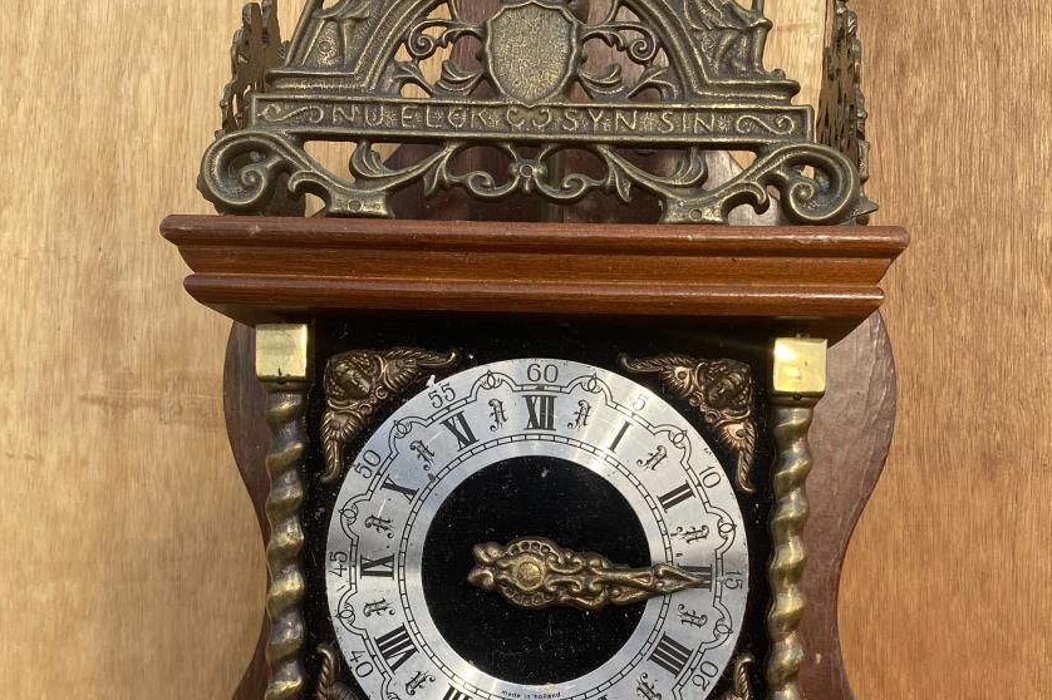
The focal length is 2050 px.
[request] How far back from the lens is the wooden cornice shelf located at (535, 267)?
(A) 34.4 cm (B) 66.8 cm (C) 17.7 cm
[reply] (B)
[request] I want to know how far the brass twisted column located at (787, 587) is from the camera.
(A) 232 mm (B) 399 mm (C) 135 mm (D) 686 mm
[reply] (D)
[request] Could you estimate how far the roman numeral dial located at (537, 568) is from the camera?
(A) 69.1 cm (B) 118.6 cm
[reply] (A)
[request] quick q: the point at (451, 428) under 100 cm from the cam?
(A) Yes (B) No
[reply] (A)
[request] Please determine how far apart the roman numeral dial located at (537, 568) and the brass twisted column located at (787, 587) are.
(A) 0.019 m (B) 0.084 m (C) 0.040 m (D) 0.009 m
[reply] (B)
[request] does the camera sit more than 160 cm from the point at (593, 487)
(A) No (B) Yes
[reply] (A)
